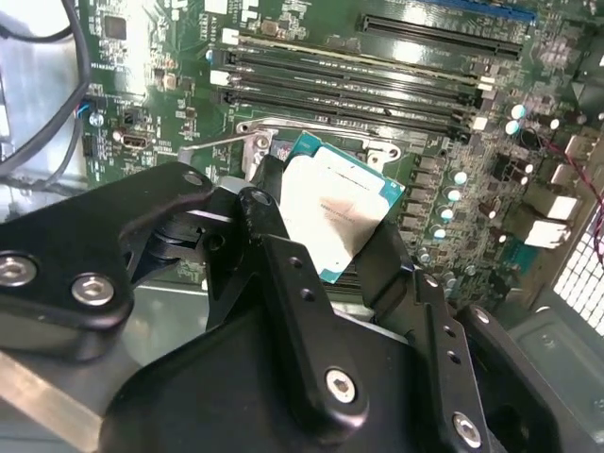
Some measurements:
camera to point <278, 275> distance pls
(Unit: metres) Roughly is fine.

Close to 0.08 m.

camera to point <554, 323> distance pls
(Unit: metres) Roughly is fine.

Close to 0.23 m.

camera to point <533, 30> distance pls
(Unit: metres) Roughly is fine.

Close to 0.21 m.

camera to point <537, 127> distance pls
(Unit: metres) Roughly is fine.

Close to 0.23 m.

camera to point <454, 235> distance pls
(Unit: metres) Roughly is fine.

Close to 0.27 m.

camera to point <390, 261> distance pls
(Unit: metres) Roughly is fine.

Close to 0.14 m.

What's the camera depth reading for point <226, 30>, in metres? Roughly is fine.

The depth is 0.19 m.

